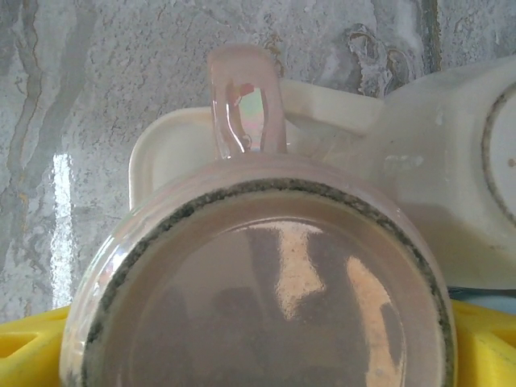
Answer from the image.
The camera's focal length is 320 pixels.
Give the two-axis move, ignoring depth, that centers the gripper on the handle seen at (247, 116). Answer in a sentence. -> You'd go 0.2 in left and 2.1 in up.
What's the approach distance from the fingertips to the handle seen at (247, 116)? Tell me briefly. -> Roughly 0.7 in.
